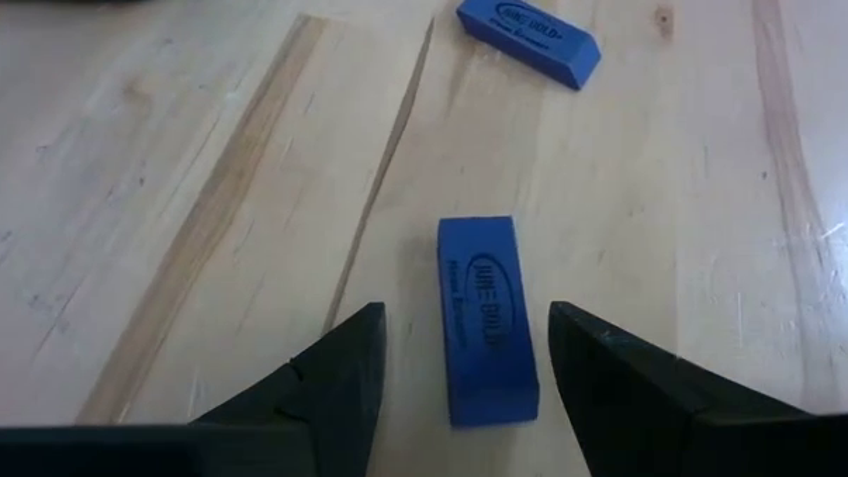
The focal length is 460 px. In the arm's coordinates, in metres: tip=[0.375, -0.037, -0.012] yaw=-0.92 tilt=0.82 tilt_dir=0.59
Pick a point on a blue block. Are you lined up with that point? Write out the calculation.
Blue block: pixel (487, 317)
Going straight down, the gripper lands at: (475, 328)
Gap right in the image ≈ 0.002 m
Gap up in the image ≈ 0.001 m
Image right, in the arm's axes = (cos(yaw), sin(yaw)) = (cos(-0.92), sin(-0.92)) = (0.606, -0.796)
Image up, in the arm's axes = (-sin(yaw), cos(yaw)) = (0.796, 0.606)
Move = gap right · image right + gap up · image up = 0.002 · (0.606, -0.796) + 0.001 · (0.796, 0.606) = (0.002, -0.001) m
Goal = tip + move = (0.375, -0.037) + (0.002, -0.001) = (0.377, -0.038) m
Distance to move = √(0.002² + (-0.001)²) = 0.002 m
Lined up (within 0.02 m)? 0.002 < 0.02, so yes
